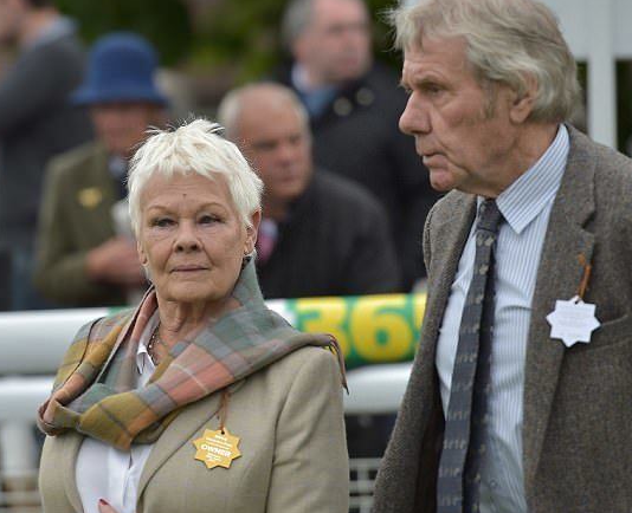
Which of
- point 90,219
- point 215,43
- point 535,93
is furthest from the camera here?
point 215,43

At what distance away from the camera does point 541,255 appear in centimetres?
711

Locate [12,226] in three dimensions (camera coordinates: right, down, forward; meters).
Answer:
(-1.51, -0.15, 16.53)

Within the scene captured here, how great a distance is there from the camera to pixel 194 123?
749cm

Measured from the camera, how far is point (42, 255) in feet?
45.5

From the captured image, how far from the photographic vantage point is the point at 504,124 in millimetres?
7158

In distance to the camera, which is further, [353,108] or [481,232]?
[353,108]

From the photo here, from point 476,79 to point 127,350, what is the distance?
1.06 metres

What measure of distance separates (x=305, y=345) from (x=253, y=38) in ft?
50.4

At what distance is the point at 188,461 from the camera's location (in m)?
7.01

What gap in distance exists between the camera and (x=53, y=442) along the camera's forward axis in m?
7.44

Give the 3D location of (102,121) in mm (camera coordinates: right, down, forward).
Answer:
(-922, -585, 14303)

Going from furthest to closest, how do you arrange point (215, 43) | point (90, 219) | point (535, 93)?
point (215, 43), point (90, 219), point (535, 93)

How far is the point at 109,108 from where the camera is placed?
14.2 metres

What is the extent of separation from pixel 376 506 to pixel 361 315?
6.34 ft

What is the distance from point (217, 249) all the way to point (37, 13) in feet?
31.0

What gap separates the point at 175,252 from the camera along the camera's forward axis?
23.7 ft

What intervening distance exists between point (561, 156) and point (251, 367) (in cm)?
85

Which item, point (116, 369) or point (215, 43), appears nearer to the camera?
point (116, 369)

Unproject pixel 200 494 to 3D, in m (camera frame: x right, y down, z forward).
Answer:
(-0.24, 0.50, 6.97)

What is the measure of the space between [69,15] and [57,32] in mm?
5406

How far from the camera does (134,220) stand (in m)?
7.45

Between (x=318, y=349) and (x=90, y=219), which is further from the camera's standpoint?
(x=90, y=219)
